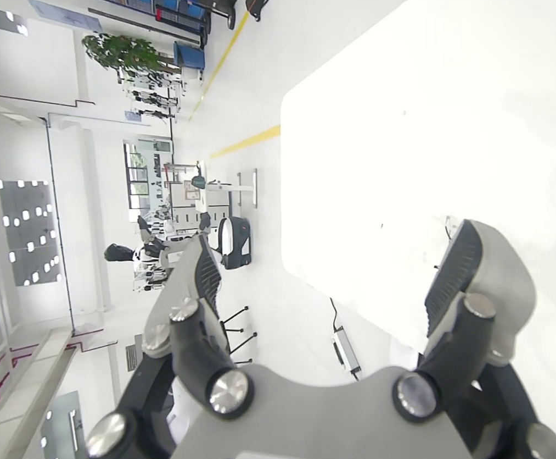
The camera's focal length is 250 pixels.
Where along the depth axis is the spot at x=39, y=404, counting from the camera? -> About 594.4 cm from the camera.
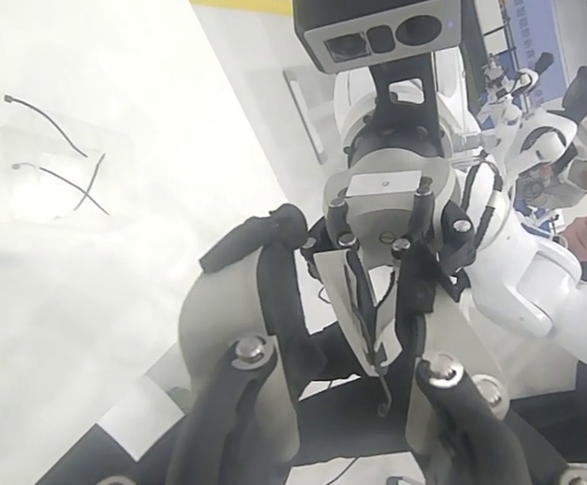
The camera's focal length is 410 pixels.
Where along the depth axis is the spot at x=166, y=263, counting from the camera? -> About 52.2 cm from the camera.
